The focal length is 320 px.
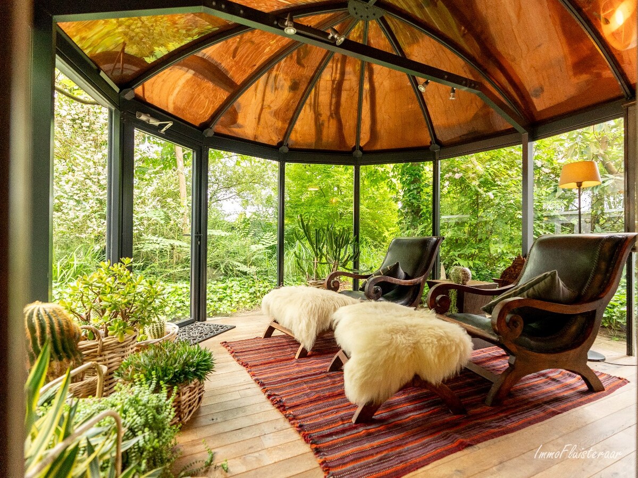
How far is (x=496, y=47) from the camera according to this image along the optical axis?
122 inches

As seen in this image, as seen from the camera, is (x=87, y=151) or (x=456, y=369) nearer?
(x=456, y=369)

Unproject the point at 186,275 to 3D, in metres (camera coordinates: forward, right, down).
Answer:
(3.59, -1.50, 0.41)

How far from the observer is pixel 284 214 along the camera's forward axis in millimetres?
4539

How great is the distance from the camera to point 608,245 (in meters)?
1.99

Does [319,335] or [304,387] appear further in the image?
[319,335]

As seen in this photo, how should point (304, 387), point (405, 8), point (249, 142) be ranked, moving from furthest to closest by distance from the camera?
point (249, 142) → point (405, 8) → point (304, 387)

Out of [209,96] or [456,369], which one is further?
[209,96]

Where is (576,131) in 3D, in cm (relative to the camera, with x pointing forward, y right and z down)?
(322, 261, -109)

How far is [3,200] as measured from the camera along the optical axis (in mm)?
218

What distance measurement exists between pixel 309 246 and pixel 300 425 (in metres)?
3.21

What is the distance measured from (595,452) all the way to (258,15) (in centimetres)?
317

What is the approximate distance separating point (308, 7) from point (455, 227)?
3.24 metres

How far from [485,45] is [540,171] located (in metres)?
1.57

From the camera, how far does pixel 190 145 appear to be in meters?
3.60

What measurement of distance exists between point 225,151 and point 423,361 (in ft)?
11.4

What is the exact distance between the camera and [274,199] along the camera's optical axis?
4500 mm

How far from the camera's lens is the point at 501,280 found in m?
3.22

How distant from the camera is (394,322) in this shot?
182 centimetres

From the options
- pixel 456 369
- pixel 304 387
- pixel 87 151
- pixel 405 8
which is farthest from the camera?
pixel 405 8

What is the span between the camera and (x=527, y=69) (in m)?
3.11

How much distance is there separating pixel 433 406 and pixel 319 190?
357cm

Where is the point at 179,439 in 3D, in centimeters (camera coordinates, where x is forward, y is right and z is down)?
(153, -67, 97)
